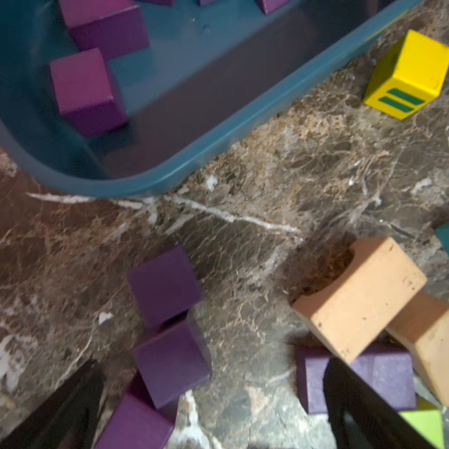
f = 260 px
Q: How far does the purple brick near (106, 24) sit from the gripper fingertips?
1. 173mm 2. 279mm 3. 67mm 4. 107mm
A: 1
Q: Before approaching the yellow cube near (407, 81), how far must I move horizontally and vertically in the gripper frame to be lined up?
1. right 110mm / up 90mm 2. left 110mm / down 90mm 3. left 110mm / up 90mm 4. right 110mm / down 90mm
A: 1
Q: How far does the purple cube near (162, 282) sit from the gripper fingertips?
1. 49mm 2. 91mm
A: 1
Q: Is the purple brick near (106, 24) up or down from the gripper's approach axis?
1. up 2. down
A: 1
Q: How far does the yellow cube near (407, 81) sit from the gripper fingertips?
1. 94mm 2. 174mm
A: 2
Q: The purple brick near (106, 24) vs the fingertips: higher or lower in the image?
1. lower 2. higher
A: 2
